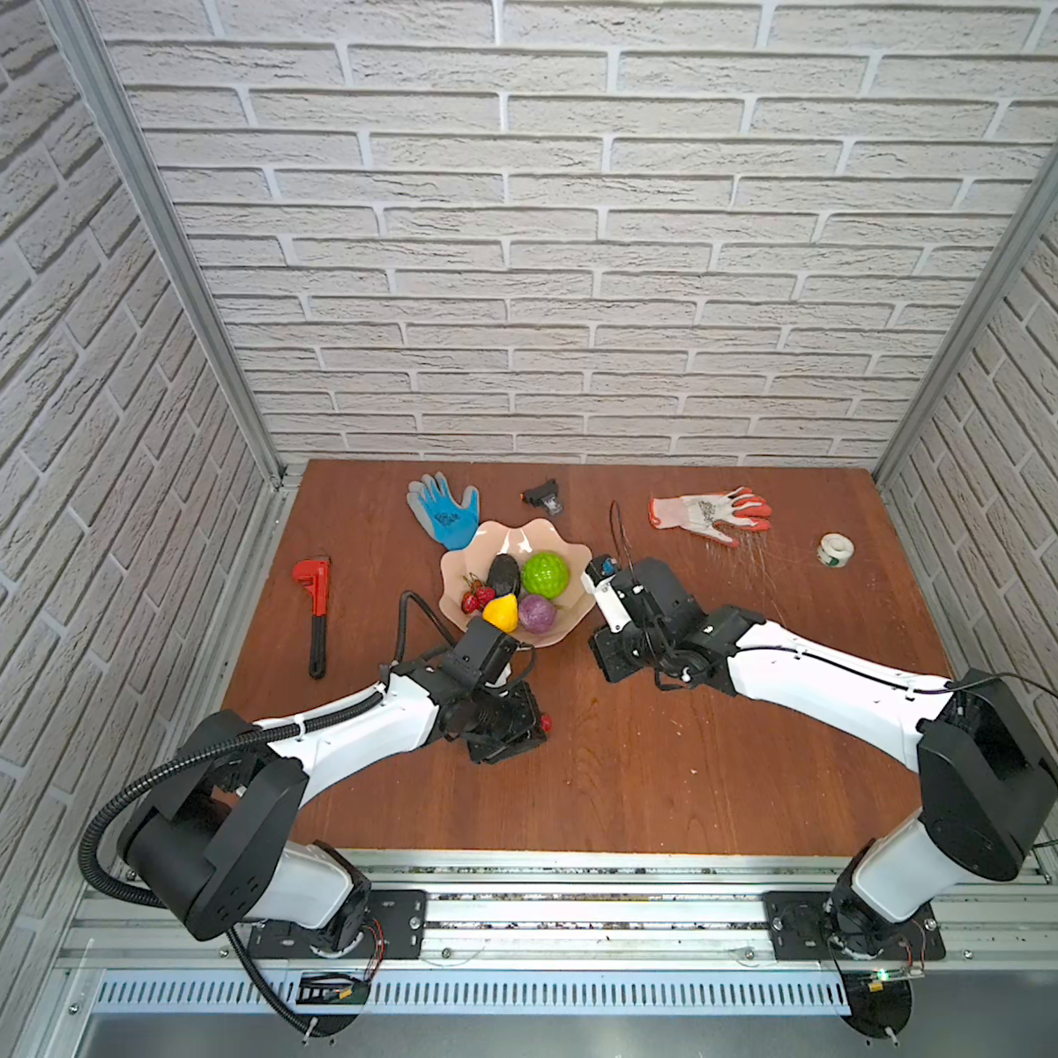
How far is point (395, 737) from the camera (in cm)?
58.7
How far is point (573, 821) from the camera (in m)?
0.839
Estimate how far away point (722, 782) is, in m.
0.873
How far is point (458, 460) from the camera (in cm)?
125.8
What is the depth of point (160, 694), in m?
0.919
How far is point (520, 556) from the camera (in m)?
1.077
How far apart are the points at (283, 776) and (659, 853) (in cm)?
54.7
